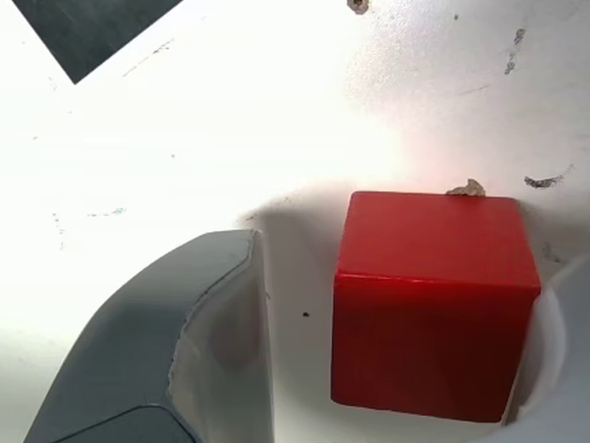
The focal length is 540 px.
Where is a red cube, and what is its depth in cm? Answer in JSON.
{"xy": [436, 278], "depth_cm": 10.6}
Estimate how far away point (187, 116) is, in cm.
14.1
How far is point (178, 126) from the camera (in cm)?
14.3
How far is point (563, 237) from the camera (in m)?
0.135
